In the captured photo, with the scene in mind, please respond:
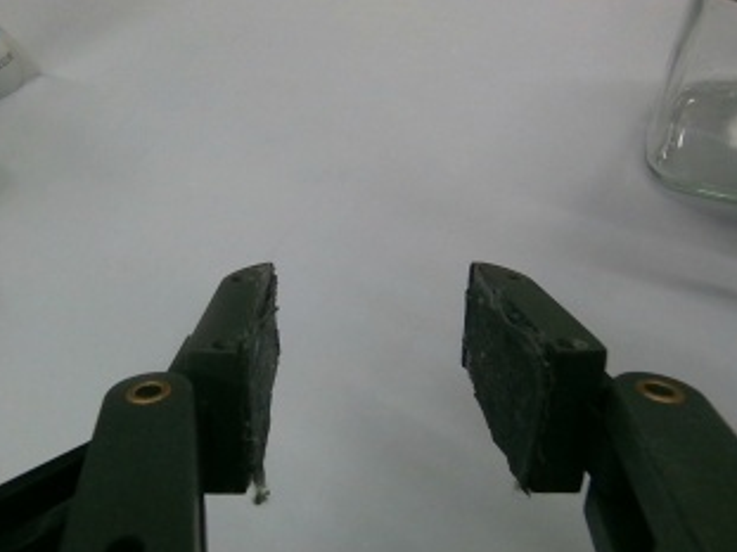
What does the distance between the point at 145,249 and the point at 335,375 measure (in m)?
0.11

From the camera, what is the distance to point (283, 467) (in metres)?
0.15

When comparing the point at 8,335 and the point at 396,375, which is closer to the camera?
the point at 396,375

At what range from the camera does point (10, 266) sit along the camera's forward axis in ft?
0.72

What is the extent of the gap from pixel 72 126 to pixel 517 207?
0.25 meters

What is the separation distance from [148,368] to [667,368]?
0.16 meters

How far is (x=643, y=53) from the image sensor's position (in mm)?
238

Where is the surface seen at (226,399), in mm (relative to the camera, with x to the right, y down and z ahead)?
(-20, 17, 71)

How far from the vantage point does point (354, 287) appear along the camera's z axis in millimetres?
184

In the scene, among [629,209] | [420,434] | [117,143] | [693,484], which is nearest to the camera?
[693,484]

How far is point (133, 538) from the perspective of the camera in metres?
0.05

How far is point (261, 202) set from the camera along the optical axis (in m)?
0.22

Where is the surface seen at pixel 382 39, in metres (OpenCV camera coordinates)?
(0.007, -0.130, 0.284)

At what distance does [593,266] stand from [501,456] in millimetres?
72

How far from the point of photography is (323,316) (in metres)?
0.18

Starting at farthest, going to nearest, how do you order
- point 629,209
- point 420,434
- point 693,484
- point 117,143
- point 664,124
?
point 117,143
point 664,124
point 629,209
point 420,434
point 693,484

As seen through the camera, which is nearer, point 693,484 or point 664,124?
point 693,484

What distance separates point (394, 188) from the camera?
0.693ft

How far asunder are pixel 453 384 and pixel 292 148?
5.42 inches

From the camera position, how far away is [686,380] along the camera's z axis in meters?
0.15

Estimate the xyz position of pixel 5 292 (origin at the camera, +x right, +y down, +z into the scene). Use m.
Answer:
(-0.157, 0.007, 0.211)

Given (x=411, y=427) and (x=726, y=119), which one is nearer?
(x=411, y=427)

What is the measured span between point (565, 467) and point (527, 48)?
23.2cm
